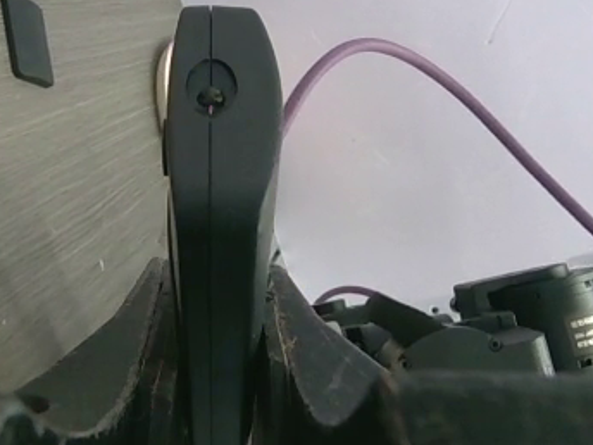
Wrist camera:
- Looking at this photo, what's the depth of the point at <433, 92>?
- 77.0 centimetres or so.
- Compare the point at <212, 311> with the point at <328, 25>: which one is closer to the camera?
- It's the point at <212, 311>.
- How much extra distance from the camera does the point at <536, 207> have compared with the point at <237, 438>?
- My estimate is 68.3 centimetres.
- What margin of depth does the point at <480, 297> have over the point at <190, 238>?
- Approximately 26.9 centimetres.
